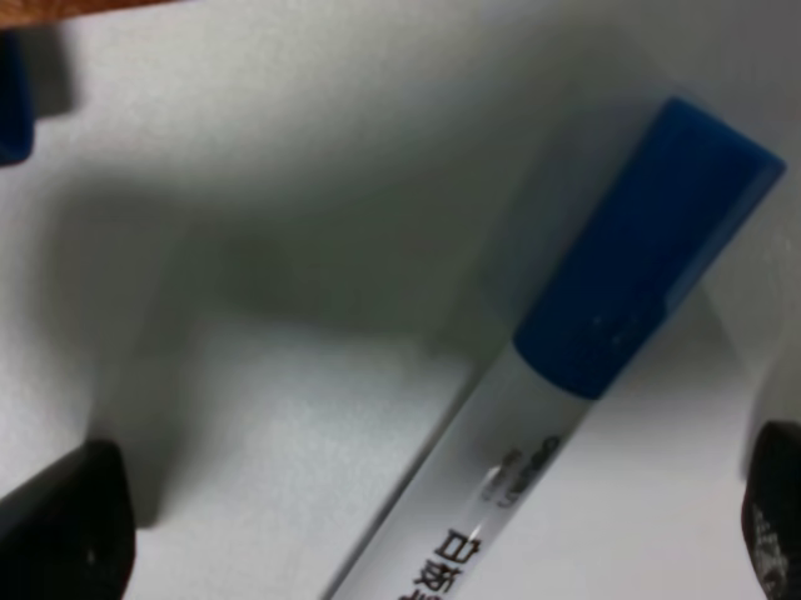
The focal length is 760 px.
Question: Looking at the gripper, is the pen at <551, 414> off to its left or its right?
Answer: Easy: right.

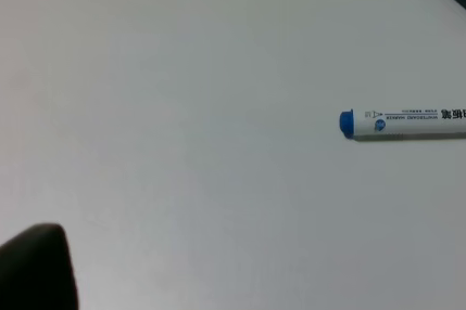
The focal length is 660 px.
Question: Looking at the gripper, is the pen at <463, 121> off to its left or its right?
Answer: Easy: right.

